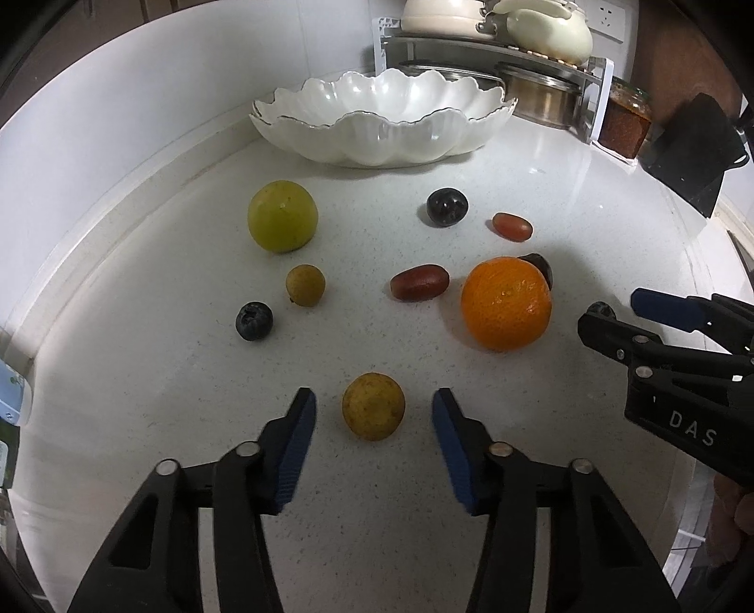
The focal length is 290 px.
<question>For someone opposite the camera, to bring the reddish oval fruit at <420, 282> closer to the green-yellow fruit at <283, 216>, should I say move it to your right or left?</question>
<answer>right</answer>
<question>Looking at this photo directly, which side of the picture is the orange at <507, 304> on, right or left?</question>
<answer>right</answer>
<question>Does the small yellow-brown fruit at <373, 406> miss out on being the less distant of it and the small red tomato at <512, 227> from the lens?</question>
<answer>no</answer>
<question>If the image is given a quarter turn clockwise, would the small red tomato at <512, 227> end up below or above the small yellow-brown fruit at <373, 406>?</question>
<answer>below</answer>
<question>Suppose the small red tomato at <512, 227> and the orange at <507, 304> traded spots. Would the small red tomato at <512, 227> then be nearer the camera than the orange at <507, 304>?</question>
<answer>yes</answer>
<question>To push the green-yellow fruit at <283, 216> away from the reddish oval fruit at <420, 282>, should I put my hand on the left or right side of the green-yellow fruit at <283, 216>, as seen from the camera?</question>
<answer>right</answer>
